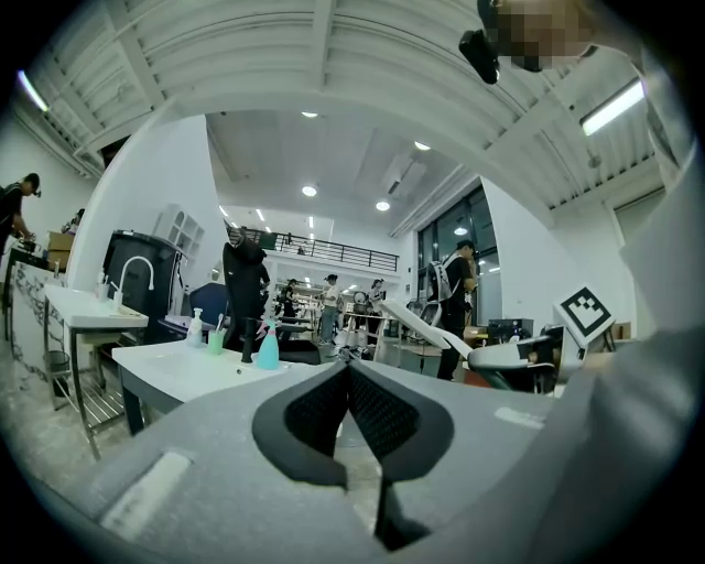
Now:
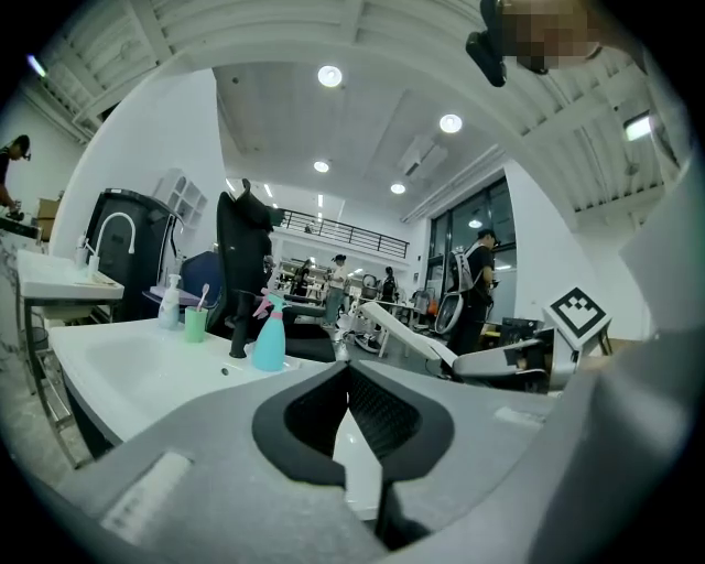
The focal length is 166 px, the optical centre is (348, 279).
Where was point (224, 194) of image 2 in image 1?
[227, 244]
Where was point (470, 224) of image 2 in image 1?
[456, 231]
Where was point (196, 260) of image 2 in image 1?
[202, 291]
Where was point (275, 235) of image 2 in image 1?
[270, 258]
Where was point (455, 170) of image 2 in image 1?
[435, 183]
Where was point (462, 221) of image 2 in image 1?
[447, 231]
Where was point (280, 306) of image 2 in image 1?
[273, 326]
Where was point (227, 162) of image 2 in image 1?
[219, 190]
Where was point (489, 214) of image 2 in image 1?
[471, 221]
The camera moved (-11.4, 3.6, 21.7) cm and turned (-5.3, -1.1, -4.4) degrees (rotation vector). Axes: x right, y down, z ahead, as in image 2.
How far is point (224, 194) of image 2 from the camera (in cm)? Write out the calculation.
In image 1: (227, 244)
Lens distortion: too large to triangulate
Depth ~ 52.4 cm
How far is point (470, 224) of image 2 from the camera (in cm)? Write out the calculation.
In image 1: (456, 231)
Lens distortion: too large to triangulate
Depth ~ 414.0 cm
